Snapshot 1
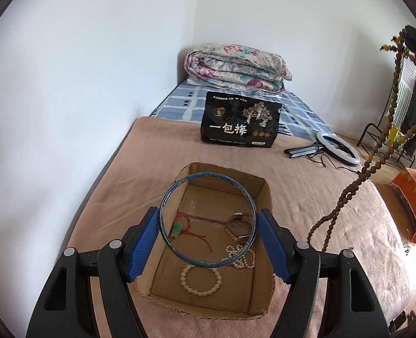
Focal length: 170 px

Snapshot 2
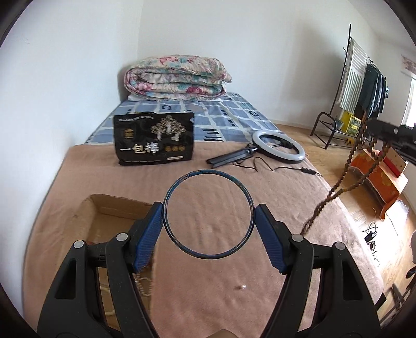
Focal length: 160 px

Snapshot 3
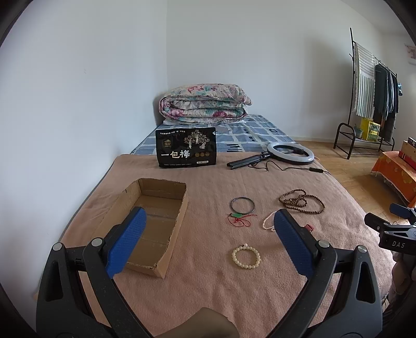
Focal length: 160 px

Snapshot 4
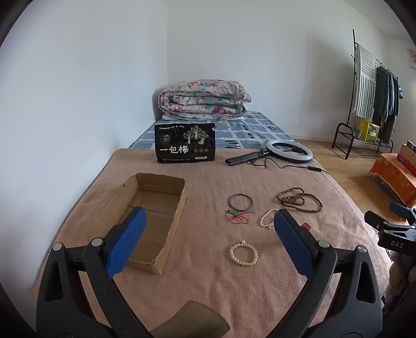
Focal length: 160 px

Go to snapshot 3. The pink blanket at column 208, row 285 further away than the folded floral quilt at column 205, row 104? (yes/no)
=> no
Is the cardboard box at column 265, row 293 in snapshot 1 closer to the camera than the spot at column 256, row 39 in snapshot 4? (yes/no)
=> yes
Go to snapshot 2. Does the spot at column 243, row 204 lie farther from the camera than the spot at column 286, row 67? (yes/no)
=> no
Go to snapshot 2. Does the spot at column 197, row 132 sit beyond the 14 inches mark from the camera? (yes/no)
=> yes
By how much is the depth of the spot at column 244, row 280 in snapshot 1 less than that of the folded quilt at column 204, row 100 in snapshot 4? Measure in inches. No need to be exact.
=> 38
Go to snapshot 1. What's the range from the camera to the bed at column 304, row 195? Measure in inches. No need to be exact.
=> 15
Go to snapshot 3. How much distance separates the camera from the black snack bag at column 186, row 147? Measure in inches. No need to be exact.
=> 24
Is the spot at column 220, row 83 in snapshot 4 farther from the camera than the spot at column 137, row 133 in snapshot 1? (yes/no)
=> yes
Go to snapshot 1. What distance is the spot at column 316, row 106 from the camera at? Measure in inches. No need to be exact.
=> 59
